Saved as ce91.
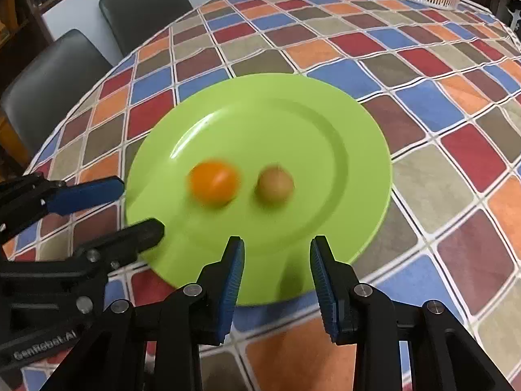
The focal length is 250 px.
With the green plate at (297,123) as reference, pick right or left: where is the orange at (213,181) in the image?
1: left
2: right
1: left
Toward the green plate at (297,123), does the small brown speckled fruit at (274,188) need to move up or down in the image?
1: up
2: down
1: up
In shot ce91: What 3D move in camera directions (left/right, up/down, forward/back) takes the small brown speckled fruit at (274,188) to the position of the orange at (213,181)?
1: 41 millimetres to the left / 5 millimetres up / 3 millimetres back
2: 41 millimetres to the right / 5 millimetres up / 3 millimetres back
1: 41 millimetres to the left / 5 millimetres up / 3 millimetres back
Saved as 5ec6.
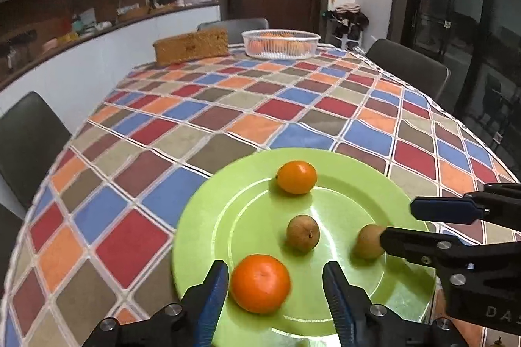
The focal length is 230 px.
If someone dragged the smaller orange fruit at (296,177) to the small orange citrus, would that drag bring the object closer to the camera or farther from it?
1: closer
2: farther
1: closer
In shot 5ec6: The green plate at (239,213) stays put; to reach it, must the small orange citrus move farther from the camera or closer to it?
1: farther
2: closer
1: farther
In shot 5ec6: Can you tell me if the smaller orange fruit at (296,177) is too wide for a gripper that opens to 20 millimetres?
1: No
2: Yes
2: Yes
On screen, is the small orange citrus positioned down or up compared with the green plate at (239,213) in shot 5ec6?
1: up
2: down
2: down
